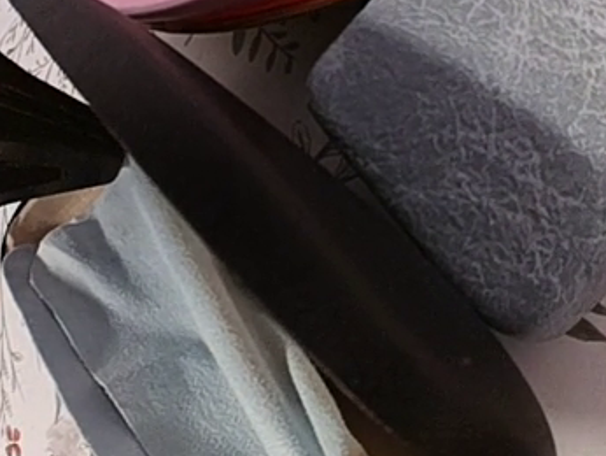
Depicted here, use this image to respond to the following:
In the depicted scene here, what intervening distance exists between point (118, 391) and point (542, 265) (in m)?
0.098

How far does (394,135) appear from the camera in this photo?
0.314 ft

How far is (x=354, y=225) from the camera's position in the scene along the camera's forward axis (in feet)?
0.217

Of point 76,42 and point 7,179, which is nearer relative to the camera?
point 76,42

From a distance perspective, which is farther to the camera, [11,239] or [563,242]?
[11,239]

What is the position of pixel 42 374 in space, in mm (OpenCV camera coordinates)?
(-96, 54, 202)

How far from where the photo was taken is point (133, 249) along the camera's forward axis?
6.36 inches

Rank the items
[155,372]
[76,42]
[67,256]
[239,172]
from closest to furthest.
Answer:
1. [239,172]
2. [76,42]
3. [155,372]
4. [67,256]

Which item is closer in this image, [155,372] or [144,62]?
[144,62]

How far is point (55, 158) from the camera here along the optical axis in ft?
0.459

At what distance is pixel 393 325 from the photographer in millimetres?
53

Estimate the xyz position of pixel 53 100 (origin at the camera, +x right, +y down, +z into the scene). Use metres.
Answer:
(-0.061, -0.030, 0.136)

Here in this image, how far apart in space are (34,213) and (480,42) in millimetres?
140

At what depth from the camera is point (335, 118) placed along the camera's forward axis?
10.4 centimetres

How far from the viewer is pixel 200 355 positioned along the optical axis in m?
0.139

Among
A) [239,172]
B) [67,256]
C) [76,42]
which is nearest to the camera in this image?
[239,172]

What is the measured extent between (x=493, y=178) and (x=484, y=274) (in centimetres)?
1.4

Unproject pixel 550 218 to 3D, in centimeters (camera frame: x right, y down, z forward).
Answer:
(3.4, -0.1, 7.8)

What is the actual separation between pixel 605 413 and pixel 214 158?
0.083 m

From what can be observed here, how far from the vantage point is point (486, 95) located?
8.7 cm

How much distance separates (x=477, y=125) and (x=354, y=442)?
58mm

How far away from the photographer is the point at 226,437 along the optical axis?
0.410ft

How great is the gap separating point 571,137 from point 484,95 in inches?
0.63
